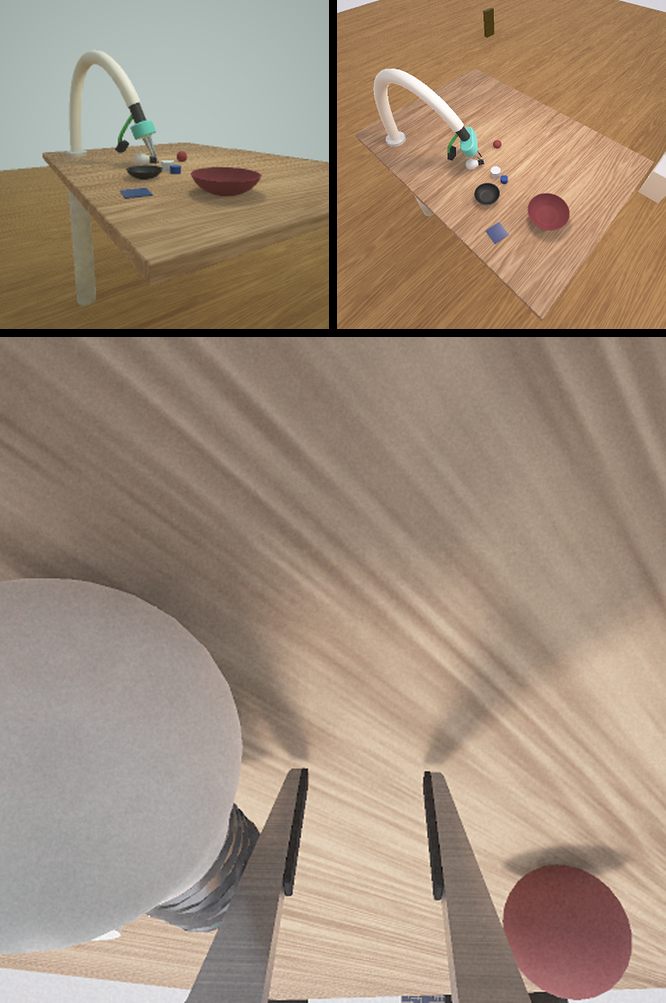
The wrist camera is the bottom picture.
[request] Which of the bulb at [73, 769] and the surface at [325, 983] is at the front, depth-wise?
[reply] The bulb at [73, 769] is in front.
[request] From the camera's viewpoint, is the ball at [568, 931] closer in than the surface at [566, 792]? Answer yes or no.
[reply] No.
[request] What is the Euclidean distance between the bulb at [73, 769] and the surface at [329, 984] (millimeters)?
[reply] Straight line: 584 millimeters.
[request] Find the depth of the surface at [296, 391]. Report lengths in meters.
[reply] Looks like 0.056 meters.
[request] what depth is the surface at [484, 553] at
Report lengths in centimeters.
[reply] Maybe 7.1 centimeters.
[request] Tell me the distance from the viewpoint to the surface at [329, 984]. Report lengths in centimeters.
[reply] Around 54.8 centimeters.
